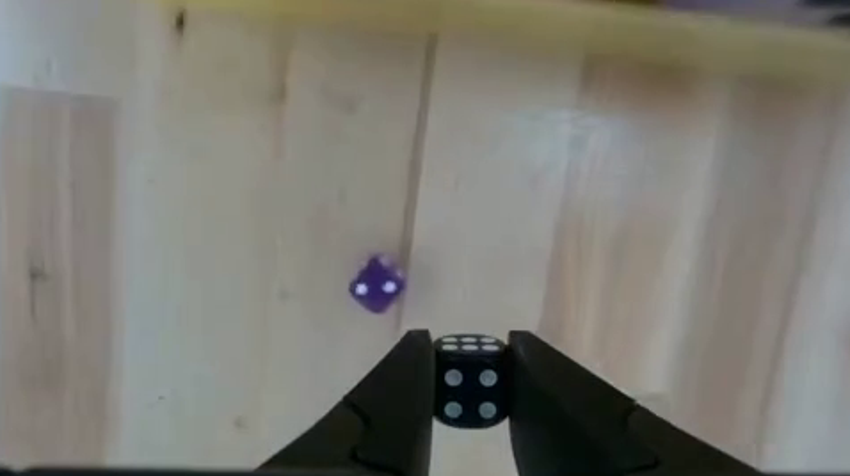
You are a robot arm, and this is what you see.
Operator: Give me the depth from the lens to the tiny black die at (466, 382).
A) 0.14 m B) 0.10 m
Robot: B)
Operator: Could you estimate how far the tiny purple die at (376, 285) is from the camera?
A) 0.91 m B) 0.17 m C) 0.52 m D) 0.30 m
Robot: B)
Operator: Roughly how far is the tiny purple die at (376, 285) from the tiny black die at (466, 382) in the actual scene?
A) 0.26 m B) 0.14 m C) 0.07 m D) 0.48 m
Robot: C)
